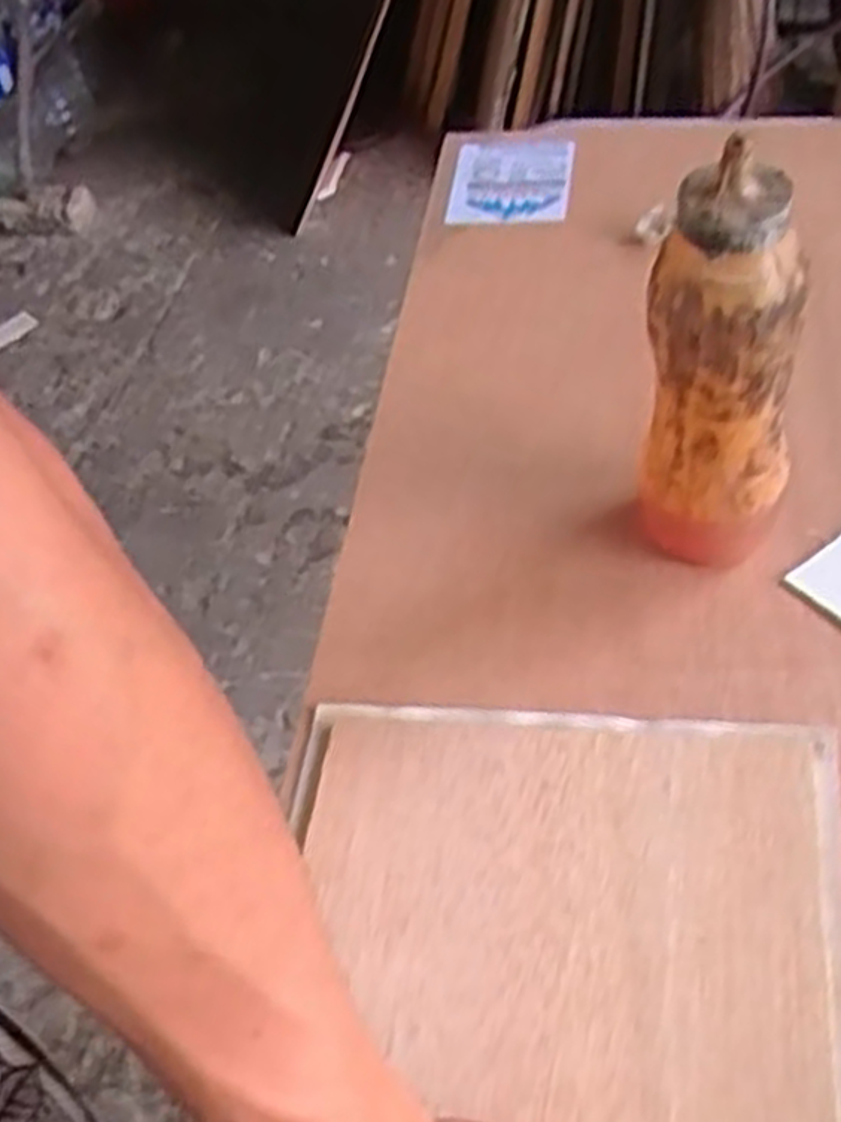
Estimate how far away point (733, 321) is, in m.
0.424
